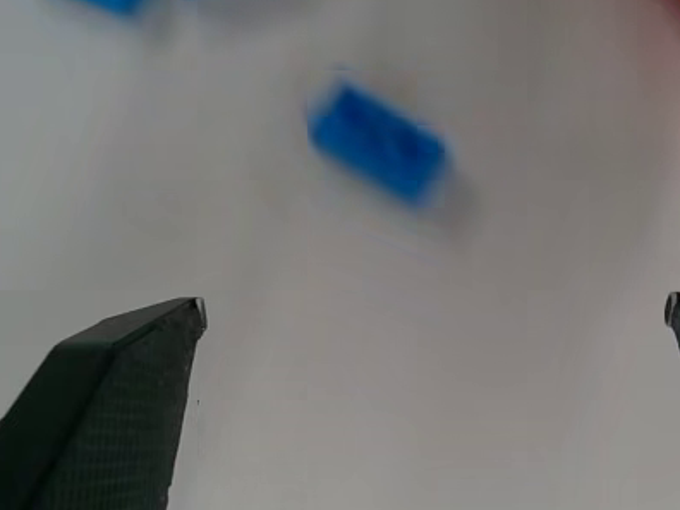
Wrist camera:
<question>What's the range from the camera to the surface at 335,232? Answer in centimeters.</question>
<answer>Approx. 17.8 cm</answer>
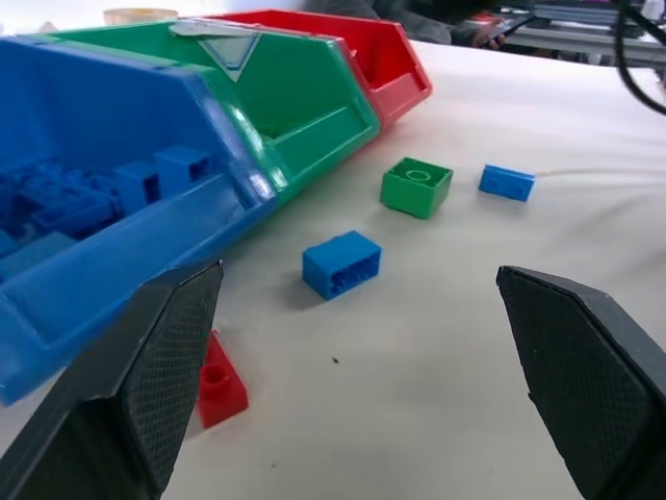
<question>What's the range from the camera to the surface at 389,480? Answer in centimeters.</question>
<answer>Approx. 11.3 cm</answer>
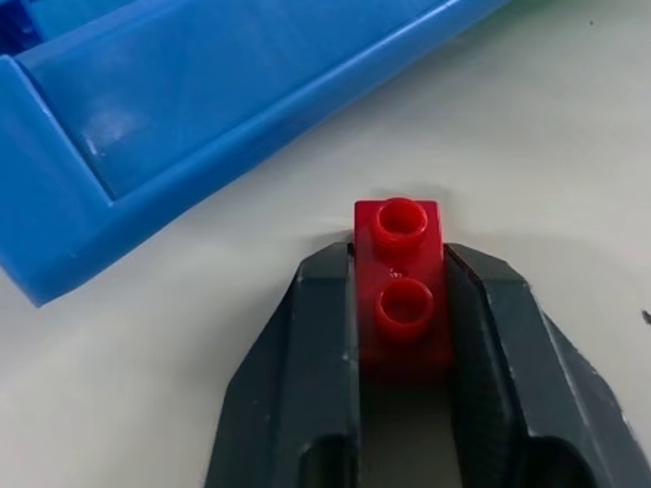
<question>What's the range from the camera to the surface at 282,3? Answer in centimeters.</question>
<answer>Approx. 8.5 cm</answer>
